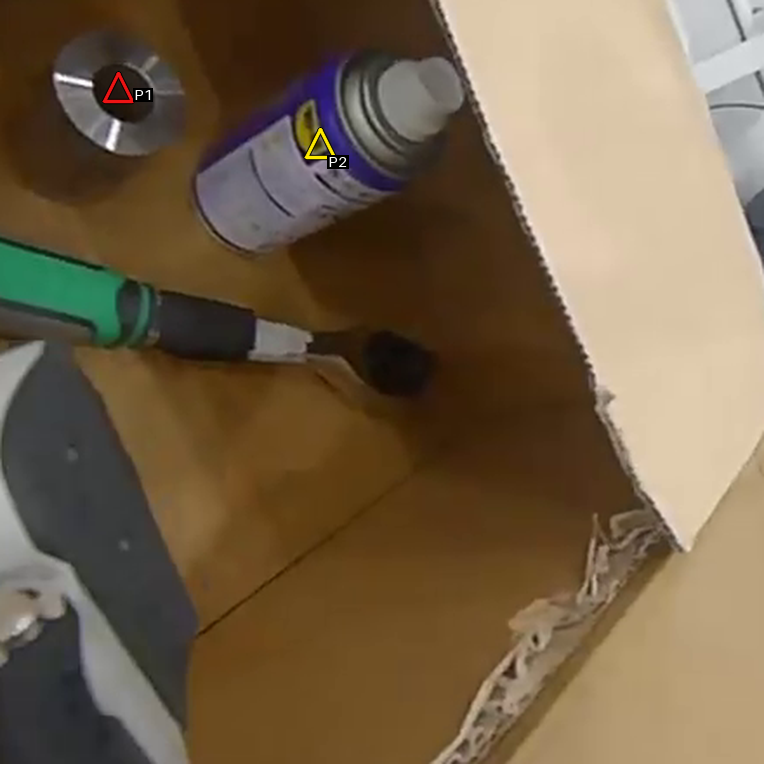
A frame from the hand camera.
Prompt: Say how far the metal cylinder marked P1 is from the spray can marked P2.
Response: 62 millimetres.

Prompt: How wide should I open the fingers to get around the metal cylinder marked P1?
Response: 35 millimetres.

